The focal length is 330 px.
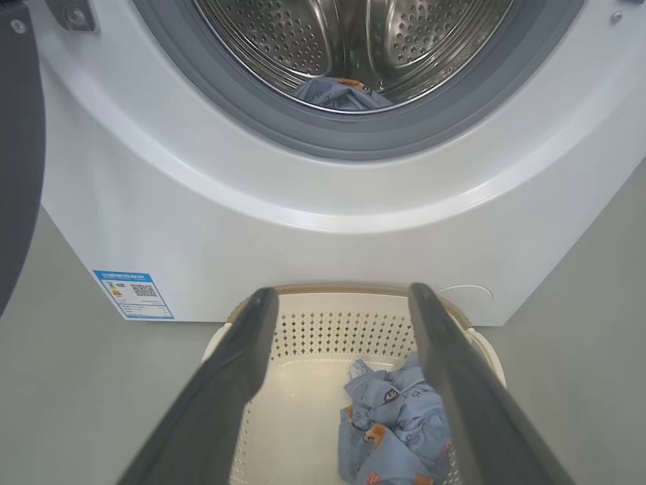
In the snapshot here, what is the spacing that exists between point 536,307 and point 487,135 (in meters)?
0.39

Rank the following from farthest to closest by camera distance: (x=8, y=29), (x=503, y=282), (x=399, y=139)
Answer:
(x=503, y=282) → (x=399, y=139) → (x=8, y=29)

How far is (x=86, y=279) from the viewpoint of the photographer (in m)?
0.54

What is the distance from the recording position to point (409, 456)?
0.972 feet

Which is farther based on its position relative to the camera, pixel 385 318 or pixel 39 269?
pixel 39 269

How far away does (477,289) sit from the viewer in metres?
0.42

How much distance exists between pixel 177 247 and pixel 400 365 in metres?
0.33

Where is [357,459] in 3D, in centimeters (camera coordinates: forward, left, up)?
(35.5, -3.8, -23.7)

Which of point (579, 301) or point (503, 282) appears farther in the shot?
point (579, 301)

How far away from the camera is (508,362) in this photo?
1.500 feet

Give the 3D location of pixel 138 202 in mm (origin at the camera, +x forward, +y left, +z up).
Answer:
(319, 172, 37)

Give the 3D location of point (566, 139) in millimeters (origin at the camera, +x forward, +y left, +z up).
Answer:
(264, -214, 91)

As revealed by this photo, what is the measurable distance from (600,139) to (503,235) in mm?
128

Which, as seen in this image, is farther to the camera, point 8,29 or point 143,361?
point 143,361

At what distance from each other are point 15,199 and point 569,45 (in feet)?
1.31

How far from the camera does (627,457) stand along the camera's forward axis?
0.37 meters

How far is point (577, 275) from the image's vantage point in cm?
58.1

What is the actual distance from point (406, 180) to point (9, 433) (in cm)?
52.9

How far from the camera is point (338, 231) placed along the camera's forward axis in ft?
1.13

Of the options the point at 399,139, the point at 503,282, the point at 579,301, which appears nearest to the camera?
the point at 399,139

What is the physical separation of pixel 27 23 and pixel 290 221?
23.0 centimetres

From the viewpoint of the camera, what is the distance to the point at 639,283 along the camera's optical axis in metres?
0.57

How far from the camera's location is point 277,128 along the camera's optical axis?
0.28 meters
